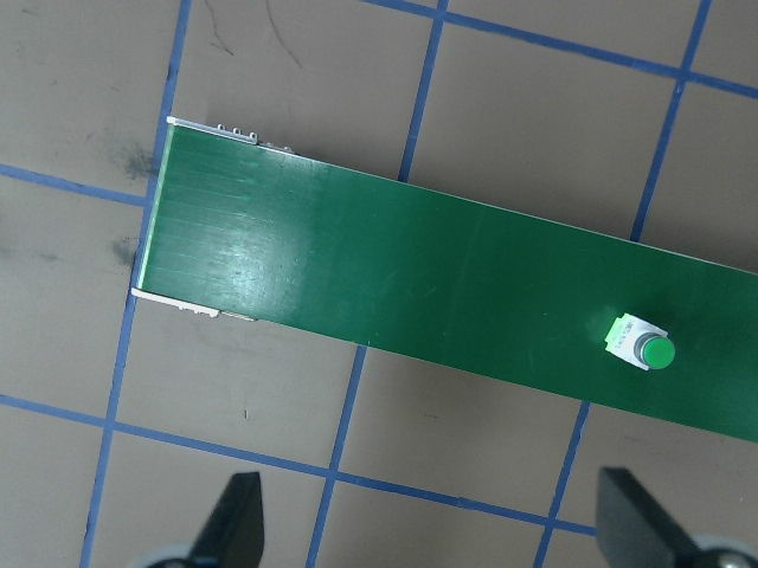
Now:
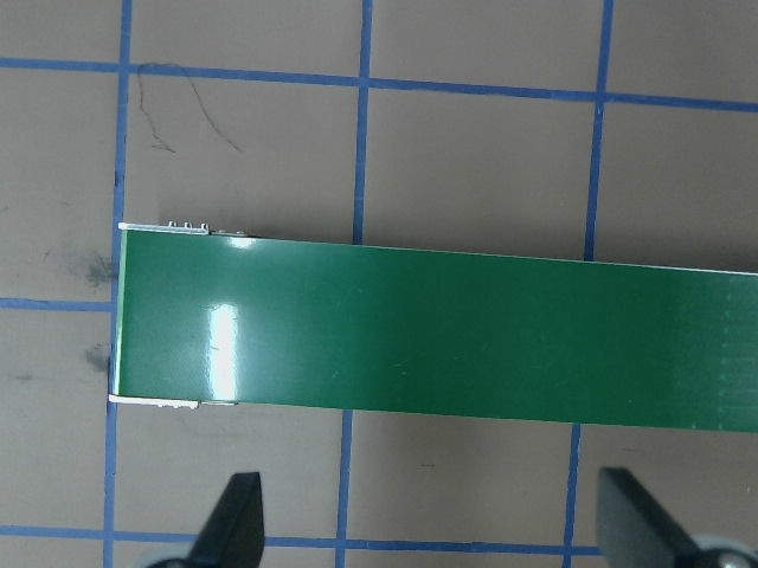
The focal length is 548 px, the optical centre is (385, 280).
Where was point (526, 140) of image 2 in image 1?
[596, 106]
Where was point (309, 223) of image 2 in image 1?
[357, 152]
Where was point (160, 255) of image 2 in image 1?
[204, 156]
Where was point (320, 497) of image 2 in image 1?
[319, 426]
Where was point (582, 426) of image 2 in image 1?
[590, 407]
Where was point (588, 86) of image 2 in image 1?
[672, 61]
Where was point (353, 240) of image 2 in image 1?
[399, 177]
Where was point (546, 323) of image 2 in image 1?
[580, 297]
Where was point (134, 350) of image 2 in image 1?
[163, 248]
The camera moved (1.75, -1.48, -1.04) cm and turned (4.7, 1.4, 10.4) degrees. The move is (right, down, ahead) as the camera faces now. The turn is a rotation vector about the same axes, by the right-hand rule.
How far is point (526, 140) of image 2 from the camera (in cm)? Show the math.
Match in image 1: (596, 106)
Lens distortion: small
With the camera's turn undone = (596, 106) rotated by (-4.7, -1.4, -10.4) degrees = (546, 123)
Parallax in x = 546 - 526 = 20 px
Pixels from centre = 546 - 385 = 161 px
Depth = (focal length × move right - pixels from centre × move ahead) / parallax = (548 × 1.75 - 161 × (-1.04)) / 20 = (959 - (-167.44)) / 20 = 1126.44 / 20 = 56.3 cm
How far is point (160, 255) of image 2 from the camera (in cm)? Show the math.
Match in image 1: (204, 156)
Lens distortion: small
With the camera's turn undone = (204, 156) rotated by (-4.7, -1.4, -10.4) degrees = (176, 237)
Parallax in y = 237 - 255 = -18 px
Pixels from centre = 237 - 280 = -43 px
Depth = (focal length × move down - pixels from centre × move ahead) / parallax = (548 × (-1.48) - (-43) × (-1.04)) / (-18) = (-811.04 - 44.72) / (-18) = -855.76 / (-18) = 47.5 cm
